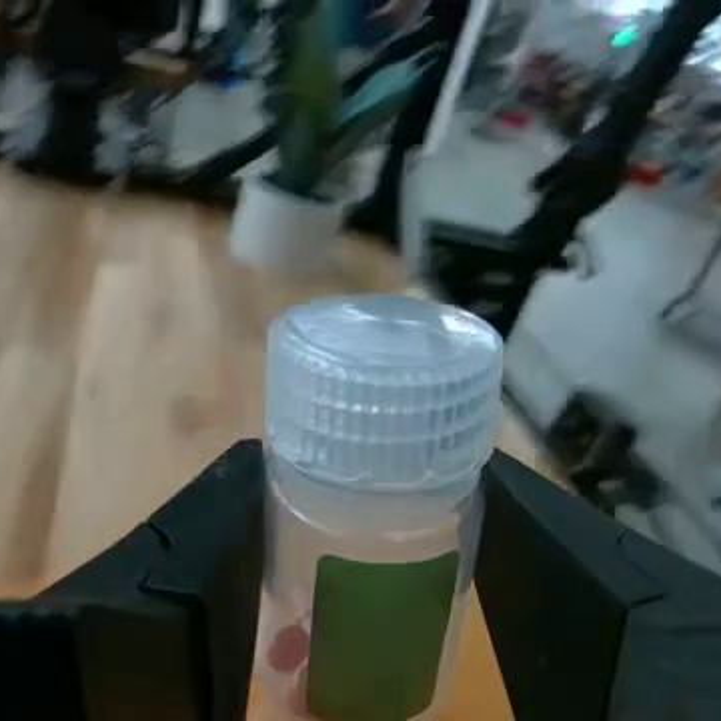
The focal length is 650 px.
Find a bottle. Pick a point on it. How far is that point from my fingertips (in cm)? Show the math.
Where the fingertips would meet: pixel (375, 479), depth ≈ 11.0 cm
Bottle: pixel (383, 367), depth ≈ 8.1 cm
Forward = object depth - fingertip depth = 8.1 - 11.0 = -2.9 cm
Right of the fingertips ≈ -0.2 cm
Down from the fingertips ≈ -1.9 cm
Distance = sqrt(forward^2 + right^2 + down^2) = sqrt((-2.9)^2 + (-0.2)^2 + (-1.9)^2) = 3.5 cm
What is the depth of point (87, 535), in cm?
29.9
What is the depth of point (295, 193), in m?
0.619
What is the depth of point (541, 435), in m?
0.492
